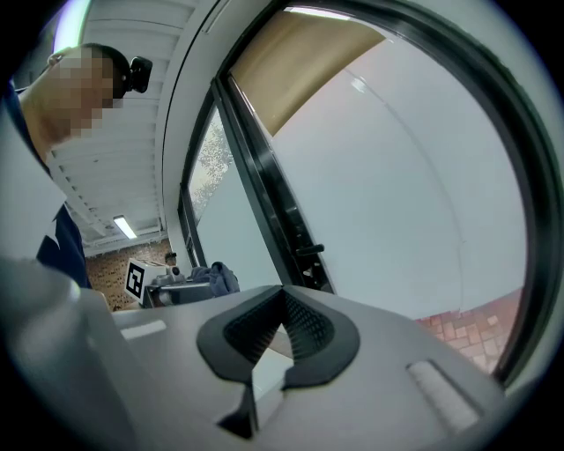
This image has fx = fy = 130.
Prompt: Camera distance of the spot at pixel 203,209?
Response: About 135.2 cm.

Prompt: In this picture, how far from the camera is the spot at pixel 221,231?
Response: About 105.0 cm.

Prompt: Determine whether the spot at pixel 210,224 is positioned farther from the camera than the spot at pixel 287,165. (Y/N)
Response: Y.

